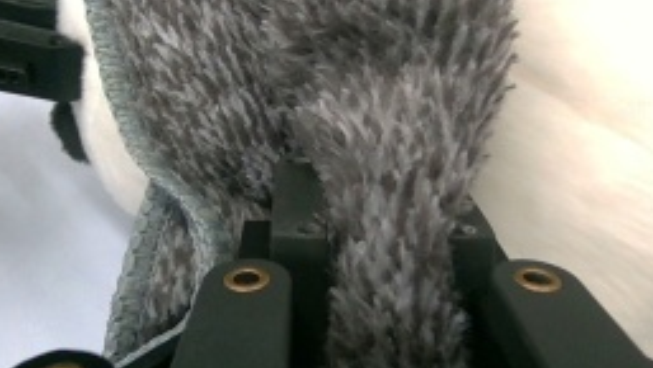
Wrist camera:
est. distance the grey cloth @ (336, 21) to the point at (11, 272) ... 251 millimeters.
distance the point at (364, 173) to the point at (176, 82) ... 61 millimeters.
the point at (90, 186) to the point at (458, 184) dist ... 243 millimeters.
spatial distance the point at (280, 214) to the point at (232, 237) ... 29 millimeters.
the grey cloth @ (336, 21) camera depth ... 93 millimeters.
the point at (280, 214) distance to camera ... 87 millimeters.
proximity winner the point at (11, 272) vs the point at (458, 184) ... The point at (458, 184).
